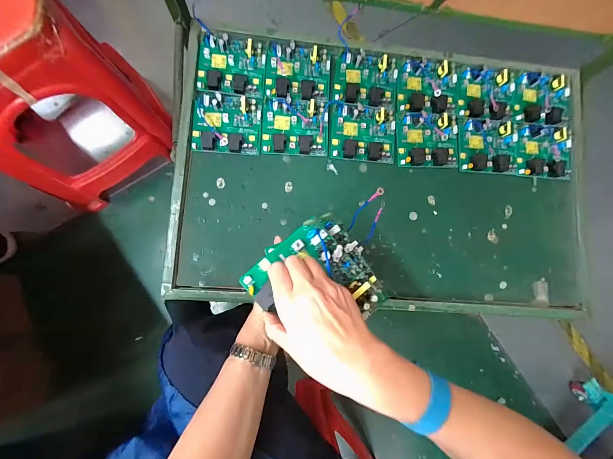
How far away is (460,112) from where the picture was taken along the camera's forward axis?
628mm

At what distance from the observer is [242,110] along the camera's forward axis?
0.570 meters

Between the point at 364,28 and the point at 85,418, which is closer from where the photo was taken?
the point at 85,418

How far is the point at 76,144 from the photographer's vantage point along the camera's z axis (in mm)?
931

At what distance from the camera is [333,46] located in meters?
0.600

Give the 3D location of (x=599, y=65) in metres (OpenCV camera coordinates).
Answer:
(0.632, -0.353, 0.630)

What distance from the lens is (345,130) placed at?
0.599m

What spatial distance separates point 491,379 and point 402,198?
0.757m

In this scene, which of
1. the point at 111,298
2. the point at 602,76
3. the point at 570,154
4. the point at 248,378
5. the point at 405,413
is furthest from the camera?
the point at 602,76

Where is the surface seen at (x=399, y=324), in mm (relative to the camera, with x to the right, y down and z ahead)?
(285, 293, 897)

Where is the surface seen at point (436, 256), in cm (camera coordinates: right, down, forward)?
(26.4, 5.6, 59.5)

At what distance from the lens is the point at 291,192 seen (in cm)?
58.0

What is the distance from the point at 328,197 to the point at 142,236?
0.650m

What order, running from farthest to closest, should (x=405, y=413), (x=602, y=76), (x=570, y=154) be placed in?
(x=602, y=76) > (x=570, y=154) > (x=405, y=413)

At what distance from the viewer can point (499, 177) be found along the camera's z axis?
622 millimetres

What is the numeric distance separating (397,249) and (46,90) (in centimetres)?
71.0

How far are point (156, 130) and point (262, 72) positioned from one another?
0.393 metres

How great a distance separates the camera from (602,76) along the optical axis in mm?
1265

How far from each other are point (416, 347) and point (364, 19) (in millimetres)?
1107

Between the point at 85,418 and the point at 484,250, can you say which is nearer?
the point at 484,250

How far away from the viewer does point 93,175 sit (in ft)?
2.392

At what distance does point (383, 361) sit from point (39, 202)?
4.910ft

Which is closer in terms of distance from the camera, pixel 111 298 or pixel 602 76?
pixel 111 298
